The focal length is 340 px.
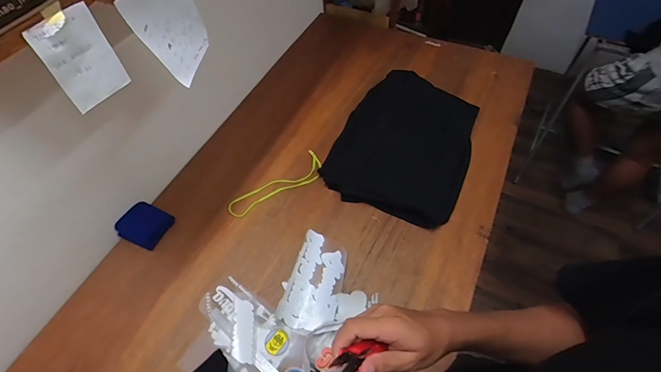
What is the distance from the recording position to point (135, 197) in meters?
1.03

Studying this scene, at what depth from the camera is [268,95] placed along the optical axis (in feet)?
4.09

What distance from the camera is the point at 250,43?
5.960ft

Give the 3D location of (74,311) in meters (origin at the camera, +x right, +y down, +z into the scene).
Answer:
(-0.644, 0.317, 0.859)

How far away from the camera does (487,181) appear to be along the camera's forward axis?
101.9cm

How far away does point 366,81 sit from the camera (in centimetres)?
123.7

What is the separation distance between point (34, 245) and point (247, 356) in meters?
0.59

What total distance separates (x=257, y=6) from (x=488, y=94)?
115.5 cm

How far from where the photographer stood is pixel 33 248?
838 mm

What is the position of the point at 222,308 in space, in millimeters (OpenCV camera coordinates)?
(-262, 297, 831)

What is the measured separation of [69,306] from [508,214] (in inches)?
74.42

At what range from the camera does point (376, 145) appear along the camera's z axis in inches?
42.63

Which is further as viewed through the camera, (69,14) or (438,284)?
(438,284)

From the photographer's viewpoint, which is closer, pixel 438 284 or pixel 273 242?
pixel 438 284

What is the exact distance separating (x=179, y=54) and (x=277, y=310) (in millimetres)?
582

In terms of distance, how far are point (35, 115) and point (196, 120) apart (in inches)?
20.01

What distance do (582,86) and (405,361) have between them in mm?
1562

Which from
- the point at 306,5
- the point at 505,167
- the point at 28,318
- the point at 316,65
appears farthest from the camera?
the point at 306,5

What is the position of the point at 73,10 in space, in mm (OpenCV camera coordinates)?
(-289, -197, 384)

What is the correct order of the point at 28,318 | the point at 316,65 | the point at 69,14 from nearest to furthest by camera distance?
the point at 69,14 < the point at 28,318 < the point at 316,65

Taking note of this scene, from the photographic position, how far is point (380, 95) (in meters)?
1.15

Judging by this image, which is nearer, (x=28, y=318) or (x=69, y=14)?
(x=69, y=14)

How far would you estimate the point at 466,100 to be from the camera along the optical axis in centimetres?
119.4
